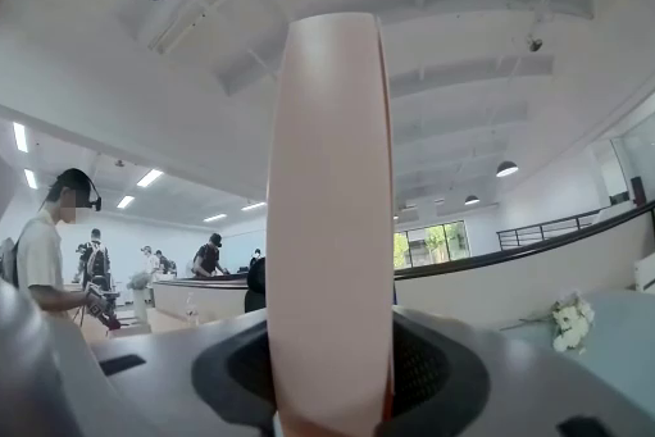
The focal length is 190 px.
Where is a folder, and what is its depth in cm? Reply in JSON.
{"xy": [331, 210], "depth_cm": 6.8}
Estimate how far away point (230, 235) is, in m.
5.470
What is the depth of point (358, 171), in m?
0.071
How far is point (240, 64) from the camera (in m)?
2.051
